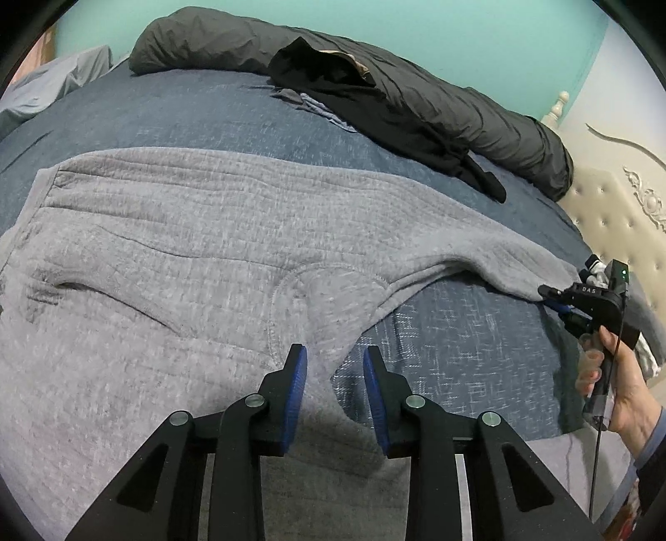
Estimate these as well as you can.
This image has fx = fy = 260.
estimated depth of the bed near (175,112) = 297 mm.
estimated depth of the point at (456,144) = 482 mm.
estimated depth of the point at (356,254) = 183 mm.
estimated depth of the point at (130,161) = 155 mm.
estimated depth of the point at (177,208) = 157 mm.
estimated depth of the point at (273,421) = 70 mm.
real distance the bed near (175,112) to the point at (456,144) = 586 mm.
less depth (the point at (473,281) vs the point at (280,445)) = The point at (280,445).
